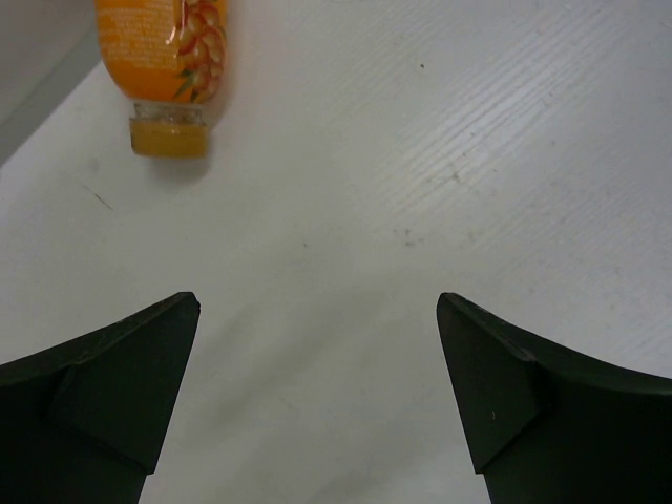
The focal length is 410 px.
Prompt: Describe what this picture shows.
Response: An orange bottle with a fruit picture on its label lies on a scuffed, pale surface, with two dark gripper fingers reaching in from the bottom corners.

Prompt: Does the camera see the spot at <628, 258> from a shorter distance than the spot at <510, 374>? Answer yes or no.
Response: no

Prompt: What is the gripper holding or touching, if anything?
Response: Nothing; it's open and empty.

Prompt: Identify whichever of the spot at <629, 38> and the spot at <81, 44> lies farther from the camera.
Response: spot at <81, 44>

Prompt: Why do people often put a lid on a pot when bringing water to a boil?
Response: The lid traps heat and steam, so the water boils sooner.

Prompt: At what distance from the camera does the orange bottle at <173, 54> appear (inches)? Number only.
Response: 7.6

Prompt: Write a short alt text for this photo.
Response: An open dark gripper above a whitish surface, with an orange bottle near the top left.

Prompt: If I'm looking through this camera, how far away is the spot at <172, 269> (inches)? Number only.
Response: 9.9

